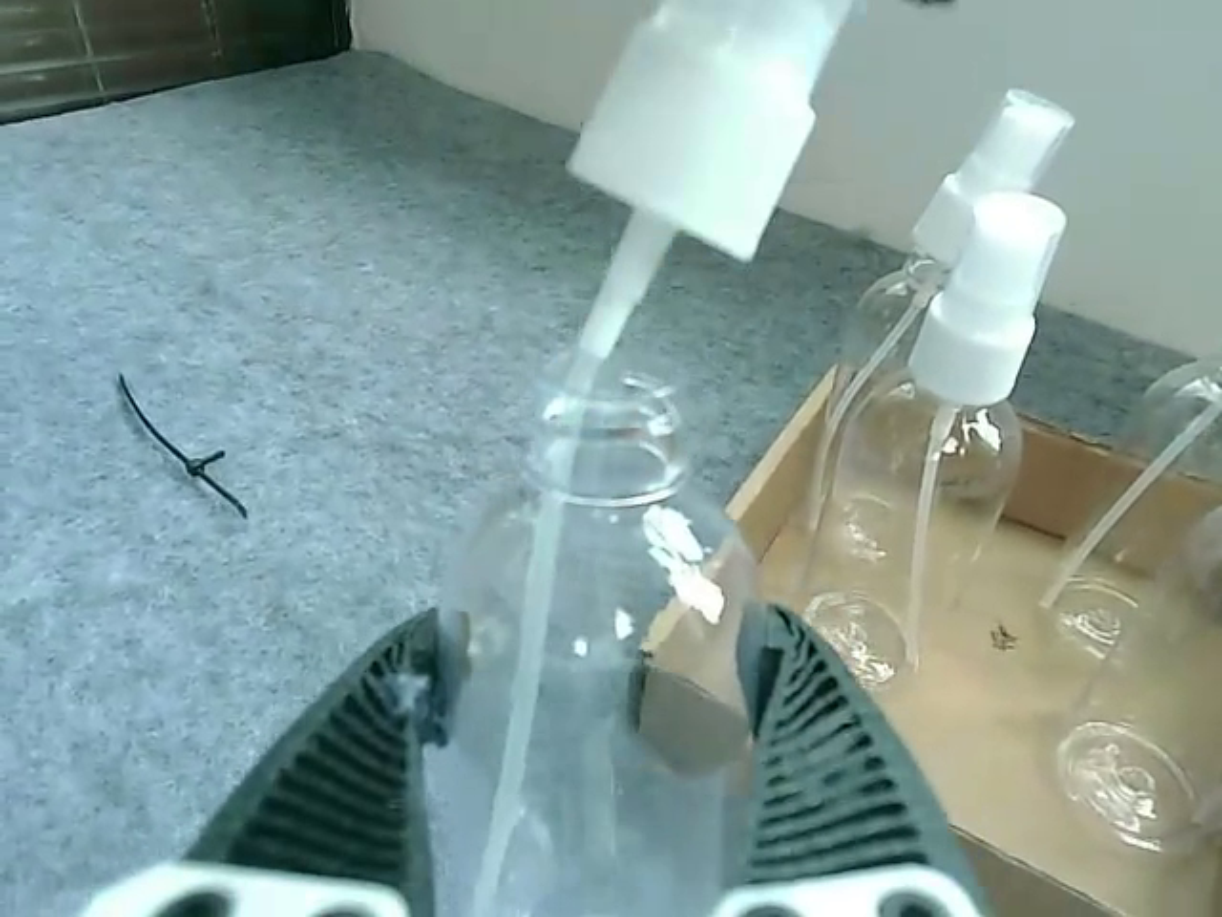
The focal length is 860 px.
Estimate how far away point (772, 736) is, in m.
0.100
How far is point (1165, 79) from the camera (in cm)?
36.5
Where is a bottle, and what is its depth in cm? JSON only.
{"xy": [659, 640], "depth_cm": 12.1}
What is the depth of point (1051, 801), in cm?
22.6
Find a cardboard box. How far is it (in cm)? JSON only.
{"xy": [978, 717], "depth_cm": 24.4}
